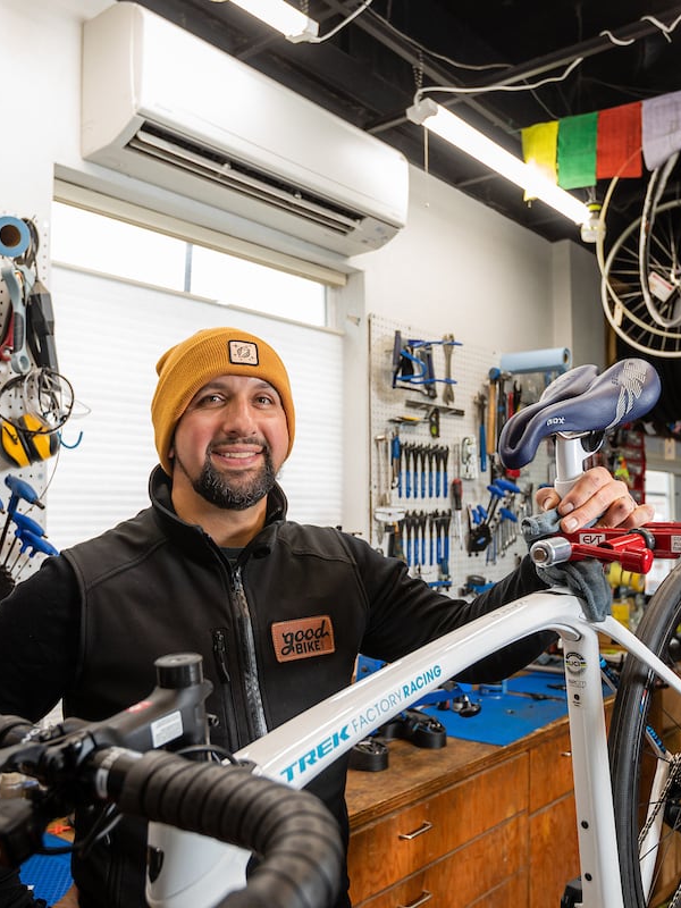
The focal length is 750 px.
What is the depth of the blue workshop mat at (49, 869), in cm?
157.9
